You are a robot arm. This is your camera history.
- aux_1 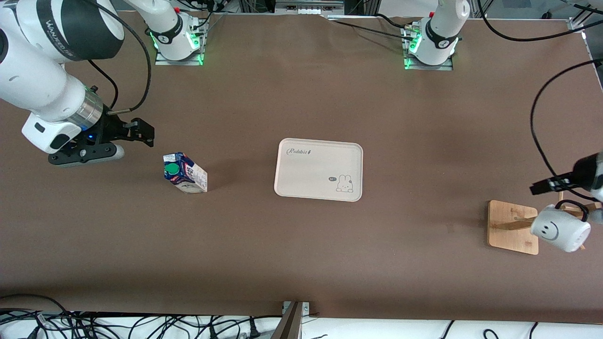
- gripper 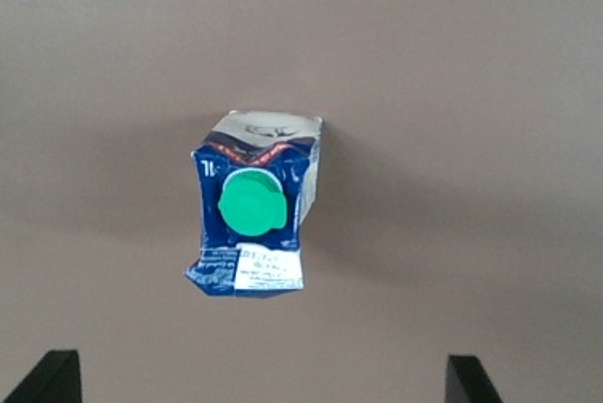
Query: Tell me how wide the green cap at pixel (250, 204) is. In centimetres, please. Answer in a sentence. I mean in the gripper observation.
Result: The physical width of the green cap at pixel (250, 204) comes out to 3.2 cm.
